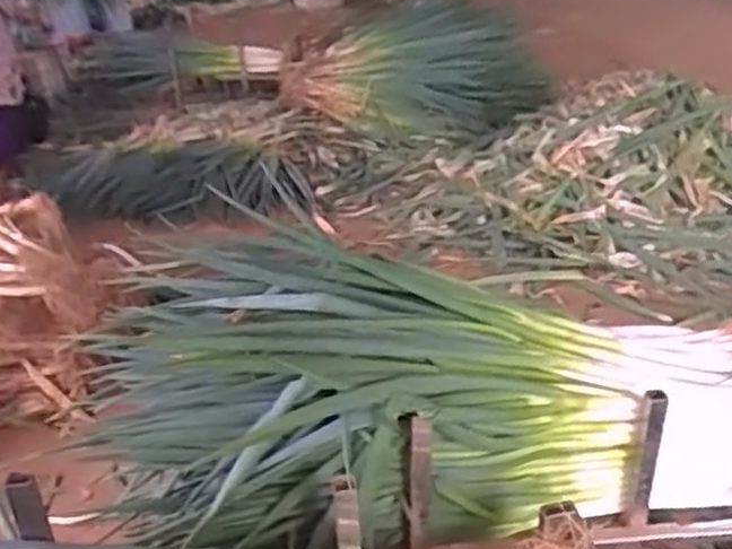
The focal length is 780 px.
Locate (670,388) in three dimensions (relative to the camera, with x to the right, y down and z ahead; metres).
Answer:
(0.413, 0.154, 1.040)

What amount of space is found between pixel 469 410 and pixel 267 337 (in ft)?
0.81

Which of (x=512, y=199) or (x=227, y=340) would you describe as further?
(x=512, y=199)

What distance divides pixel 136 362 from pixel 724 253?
66.54 inches

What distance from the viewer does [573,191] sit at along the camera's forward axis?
224.0cm

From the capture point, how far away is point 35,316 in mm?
1436

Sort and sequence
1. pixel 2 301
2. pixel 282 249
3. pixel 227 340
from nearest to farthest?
pixel 227 340
pixel 282 249
pixel 2 301

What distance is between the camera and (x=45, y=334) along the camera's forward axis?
1.45m

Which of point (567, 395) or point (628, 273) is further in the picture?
point (628, 273)

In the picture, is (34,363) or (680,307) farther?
(680,307)

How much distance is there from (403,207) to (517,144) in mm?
431

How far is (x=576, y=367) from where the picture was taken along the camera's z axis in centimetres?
100.3

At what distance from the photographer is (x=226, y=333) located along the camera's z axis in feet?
2.90

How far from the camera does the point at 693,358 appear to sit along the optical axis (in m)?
1.11

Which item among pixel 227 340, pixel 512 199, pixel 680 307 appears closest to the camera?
pixel 227 340

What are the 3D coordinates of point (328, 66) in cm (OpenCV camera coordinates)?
(-13.4, -74.7, 287.4)

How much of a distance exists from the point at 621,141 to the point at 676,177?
0.605 ft

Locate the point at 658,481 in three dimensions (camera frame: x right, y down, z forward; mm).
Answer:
(418, 296, 1090)

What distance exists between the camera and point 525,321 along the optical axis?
103.9 centimetres

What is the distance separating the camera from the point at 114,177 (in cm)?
231.5

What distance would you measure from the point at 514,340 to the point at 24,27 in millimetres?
2292

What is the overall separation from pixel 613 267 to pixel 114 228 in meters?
1.33

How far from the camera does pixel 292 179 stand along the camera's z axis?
7.794ft
